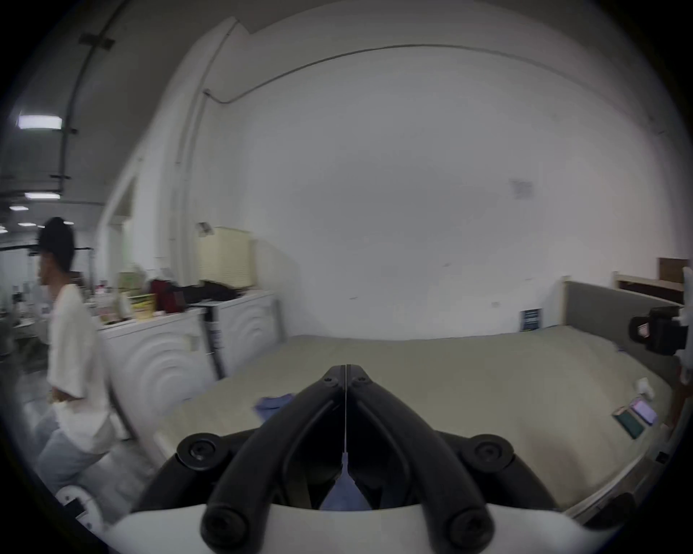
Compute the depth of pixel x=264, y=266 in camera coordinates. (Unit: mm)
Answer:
Around 1620mm.
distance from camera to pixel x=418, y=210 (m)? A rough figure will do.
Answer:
Around 1.24m.
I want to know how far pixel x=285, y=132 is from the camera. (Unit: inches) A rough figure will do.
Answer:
Around 58in.
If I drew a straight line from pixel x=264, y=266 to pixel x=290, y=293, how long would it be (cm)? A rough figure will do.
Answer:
Around 33cm.
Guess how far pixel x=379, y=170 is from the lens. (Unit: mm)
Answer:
Around 1288mm.
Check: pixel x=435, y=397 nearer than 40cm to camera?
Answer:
No.
